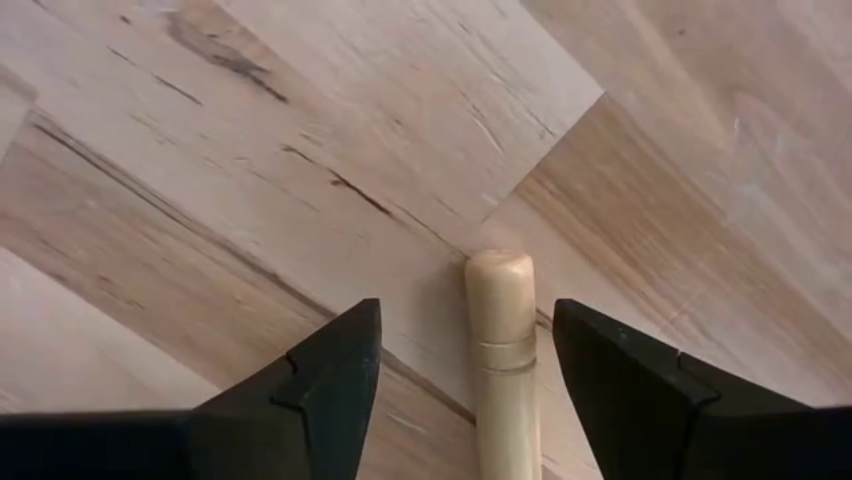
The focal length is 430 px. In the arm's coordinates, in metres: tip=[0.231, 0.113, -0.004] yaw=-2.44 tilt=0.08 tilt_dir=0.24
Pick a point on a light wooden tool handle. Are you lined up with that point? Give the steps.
Light wooden tool handle: pixel (502, 350)
Going straight down, the gripper lands at: (476, 313)
Offset right in the picture ≈ 0.007 m
Offset up in the picture ≈ -0.007 m
Picture right, in the arm's axes = (cos(yaw), sin(yaw)) = (cos(-2.44), sin(-2.44)) = (-0.764, -0.645)
Picture up, in the arm's axes = (-sin(yaw), cos(yaw)) = (0.645, -0.764)
Move = offset right × picture right + offset up × picture up = 0.007 × (-0.764, -0.645) + (-0.007) × (0.645, -0.764) = (-0.010, 0.001) m
New position = tip + move = (0.231, 0.113) + (-0.010, 0.001) = (0.221, 0.114) m
Length of the move = √((-0.010)² + 0.001²) = 0.010 m
Lined up (within 0.02 m)? 0.010 < 0.02, so yes
